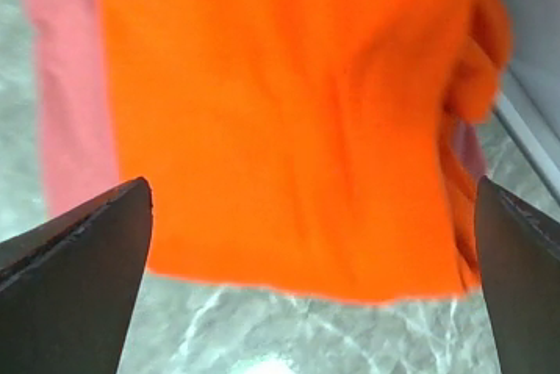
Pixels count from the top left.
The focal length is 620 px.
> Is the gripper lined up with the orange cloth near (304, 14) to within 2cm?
No
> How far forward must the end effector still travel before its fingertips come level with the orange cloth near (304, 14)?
~4.1in
